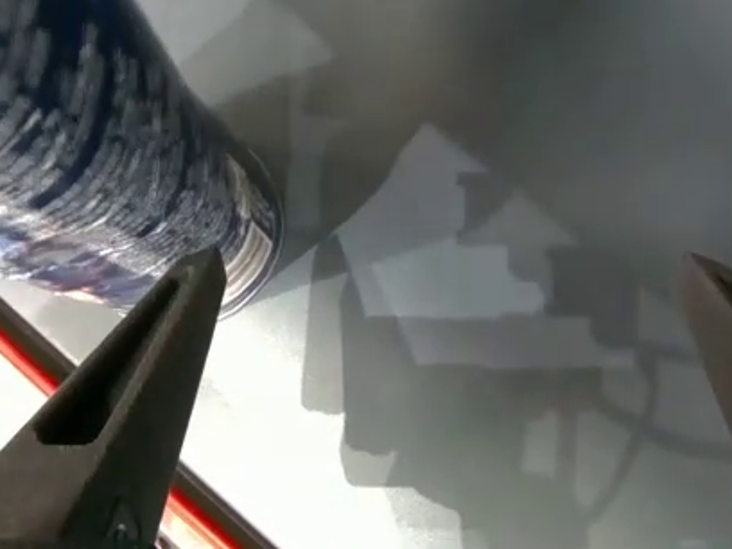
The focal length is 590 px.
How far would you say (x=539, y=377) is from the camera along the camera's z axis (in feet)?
0.665

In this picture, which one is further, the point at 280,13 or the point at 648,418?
the point at 280,13

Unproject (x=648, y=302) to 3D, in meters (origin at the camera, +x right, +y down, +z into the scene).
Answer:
(0.103, 0.010, 0.206)

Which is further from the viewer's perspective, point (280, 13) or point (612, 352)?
point (280, 13)

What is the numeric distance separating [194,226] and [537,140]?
0.484 ft

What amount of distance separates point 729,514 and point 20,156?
0.224 m

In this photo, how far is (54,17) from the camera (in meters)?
0.067

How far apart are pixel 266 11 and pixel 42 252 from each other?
0.171m

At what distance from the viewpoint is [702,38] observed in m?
0.223

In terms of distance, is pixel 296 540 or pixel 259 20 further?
pixel 259 20

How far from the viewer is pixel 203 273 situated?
0.377ft

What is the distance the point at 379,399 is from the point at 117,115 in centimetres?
14.4

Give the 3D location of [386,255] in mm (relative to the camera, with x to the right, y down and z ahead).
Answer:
(8, -7, 215)

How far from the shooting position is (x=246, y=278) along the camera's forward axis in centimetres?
18.4

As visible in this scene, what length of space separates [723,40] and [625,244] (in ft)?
0.309

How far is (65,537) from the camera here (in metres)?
0.067

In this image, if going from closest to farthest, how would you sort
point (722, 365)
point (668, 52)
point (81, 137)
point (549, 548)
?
point (81, 137) → point (722, 365) → point (549, 548) → point (668, 52)

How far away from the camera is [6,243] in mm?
92

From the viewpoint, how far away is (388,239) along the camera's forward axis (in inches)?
8.52

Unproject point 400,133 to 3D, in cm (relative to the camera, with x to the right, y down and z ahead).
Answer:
(1.4, -5.4, 22.5)

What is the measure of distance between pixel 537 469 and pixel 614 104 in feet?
0.461

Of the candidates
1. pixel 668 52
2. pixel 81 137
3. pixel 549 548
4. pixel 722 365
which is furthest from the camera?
pixel 668 52

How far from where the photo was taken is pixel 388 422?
7.98 inches
